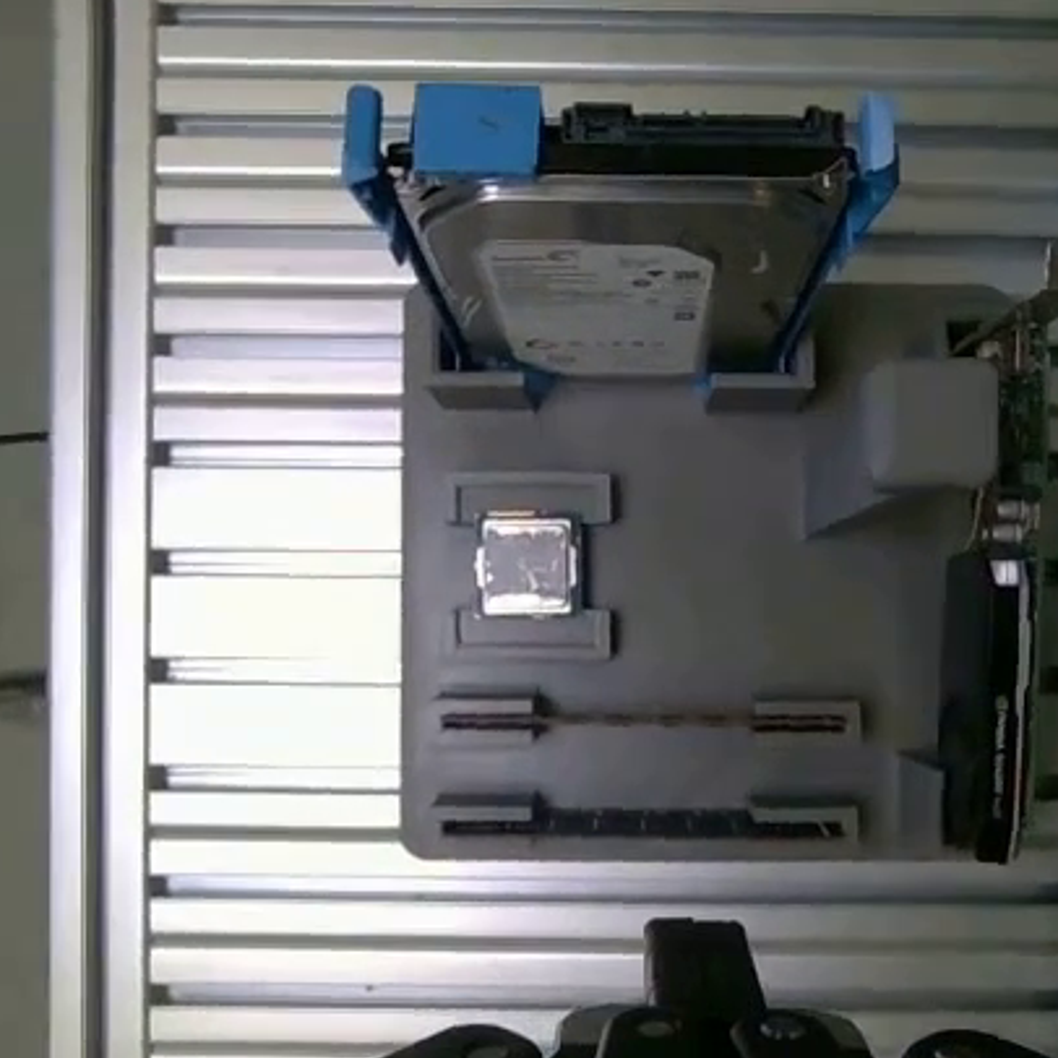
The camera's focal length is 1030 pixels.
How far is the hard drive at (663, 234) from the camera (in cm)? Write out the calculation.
Real span ≈ 11.1 cm
Edge pixels: (382, 226), (856, 241)
Apparent span = √((856 − 382)² + (241 − 226)²) = 474 px
Depth = focal length × real span / apparent span = 1030 × 11.1 / 474 = 24.1 cm
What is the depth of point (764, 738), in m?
0.36
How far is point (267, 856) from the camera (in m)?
0.37
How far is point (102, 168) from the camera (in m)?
0.37
